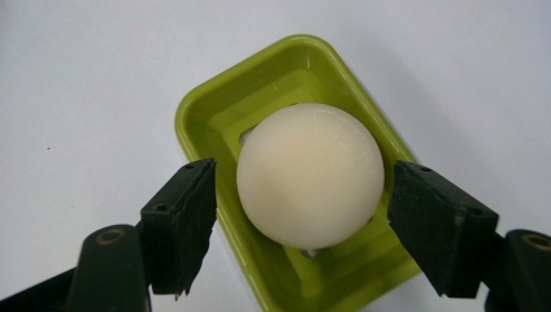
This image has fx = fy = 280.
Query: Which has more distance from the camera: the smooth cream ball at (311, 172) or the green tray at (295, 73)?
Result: The green tray.
